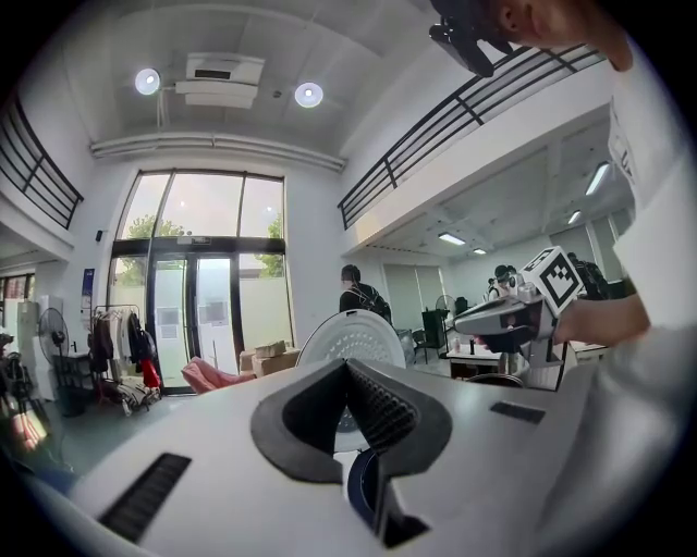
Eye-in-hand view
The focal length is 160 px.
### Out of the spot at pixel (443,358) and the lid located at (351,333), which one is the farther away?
spot at pixel (443,358)

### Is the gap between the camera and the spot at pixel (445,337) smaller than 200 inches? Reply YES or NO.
YES

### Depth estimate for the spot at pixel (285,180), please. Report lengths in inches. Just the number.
129.3

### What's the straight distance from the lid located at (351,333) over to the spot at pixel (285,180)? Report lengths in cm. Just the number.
400.1

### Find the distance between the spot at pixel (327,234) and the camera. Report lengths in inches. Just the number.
135.8

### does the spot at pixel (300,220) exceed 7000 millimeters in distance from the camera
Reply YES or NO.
NO

